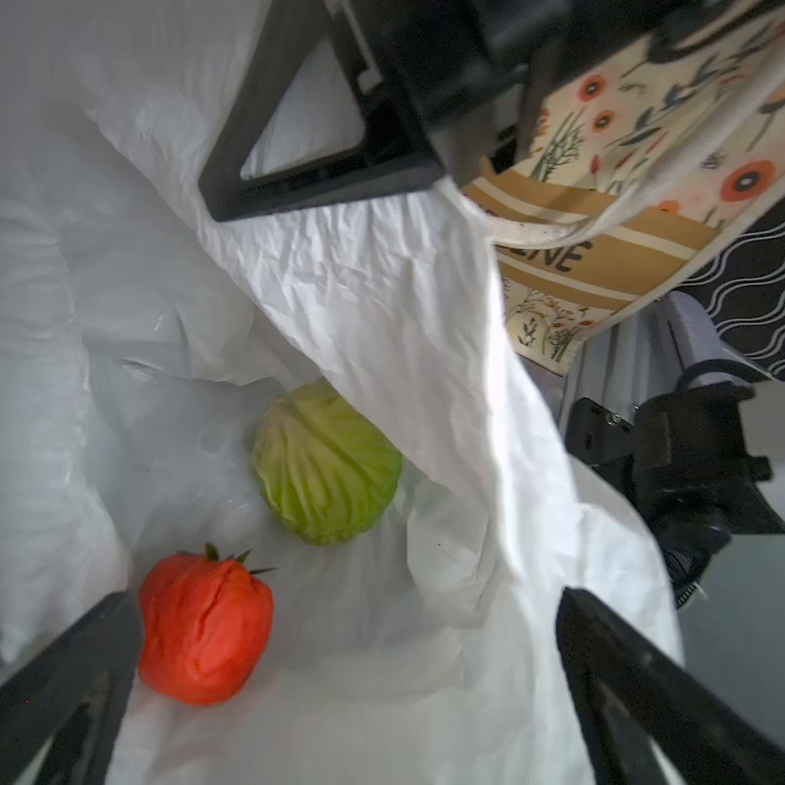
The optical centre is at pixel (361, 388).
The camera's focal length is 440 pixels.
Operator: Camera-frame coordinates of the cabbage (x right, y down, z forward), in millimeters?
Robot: (-16, 52, 259)
